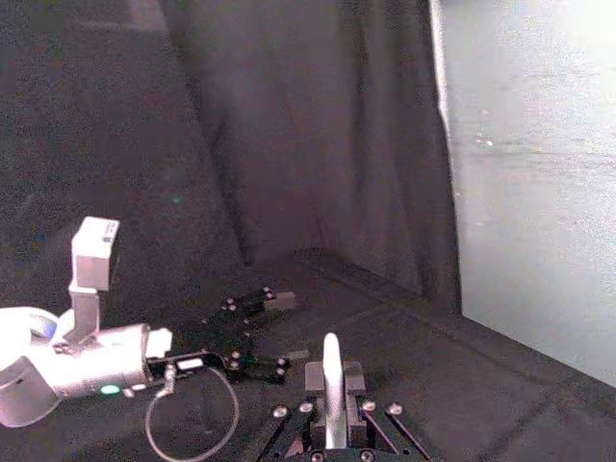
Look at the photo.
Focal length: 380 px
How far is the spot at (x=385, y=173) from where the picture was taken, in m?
I'd say 0.829 m.

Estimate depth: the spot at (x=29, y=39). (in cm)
Estimated at 59.3 cm.

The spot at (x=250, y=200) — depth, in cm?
78.7 cm.

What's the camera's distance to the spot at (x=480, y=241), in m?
The camera is 0.831 m from the spot at (x=480, y=241).

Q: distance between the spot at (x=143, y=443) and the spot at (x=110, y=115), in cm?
It's about 52.2 cm.

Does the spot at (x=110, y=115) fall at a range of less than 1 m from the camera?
Yes

